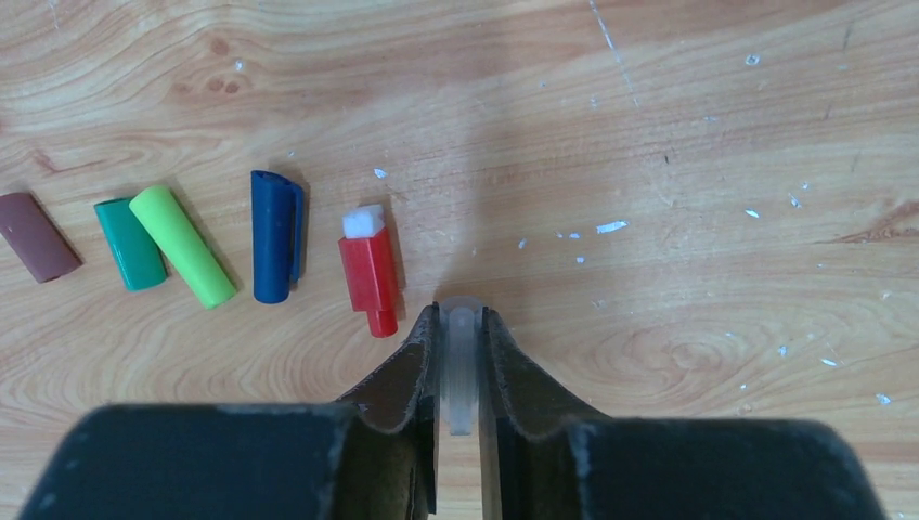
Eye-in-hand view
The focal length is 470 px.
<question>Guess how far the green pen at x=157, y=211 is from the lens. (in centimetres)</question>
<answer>14.5 centimetres</answer>
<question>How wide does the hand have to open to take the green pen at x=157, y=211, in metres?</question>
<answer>0.012 metres</answer>
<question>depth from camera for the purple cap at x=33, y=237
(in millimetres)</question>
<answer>157 millimetres</answer>
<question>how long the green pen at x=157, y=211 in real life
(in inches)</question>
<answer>1.6 inches</answer>
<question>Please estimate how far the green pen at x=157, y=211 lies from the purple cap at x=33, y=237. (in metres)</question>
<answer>0.053 metres</answer>
